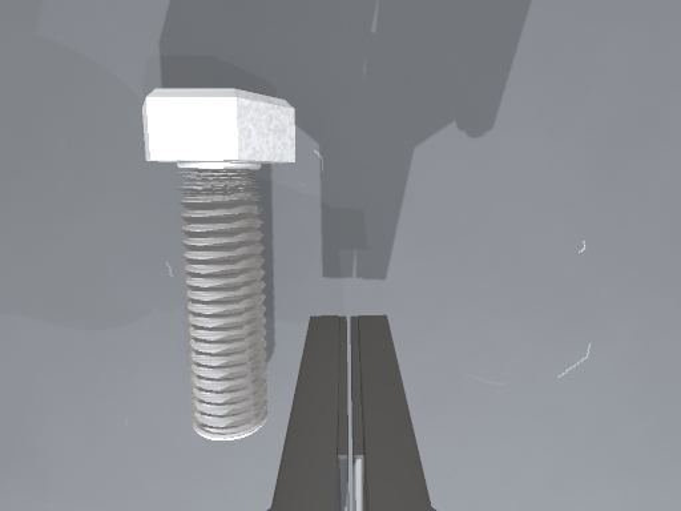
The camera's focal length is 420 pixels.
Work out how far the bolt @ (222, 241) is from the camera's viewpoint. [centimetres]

about 9.6 cm

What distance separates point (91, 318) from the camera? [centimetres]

about 12.7 cm

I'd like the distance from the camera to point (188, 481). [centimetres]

about 13.6 cm

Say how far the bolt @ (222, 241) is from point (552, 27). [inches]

about 3.8 in

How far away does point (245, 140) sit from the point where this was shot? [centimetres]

about 8.6 cm

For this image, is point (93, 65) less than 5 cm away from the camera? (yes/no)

no

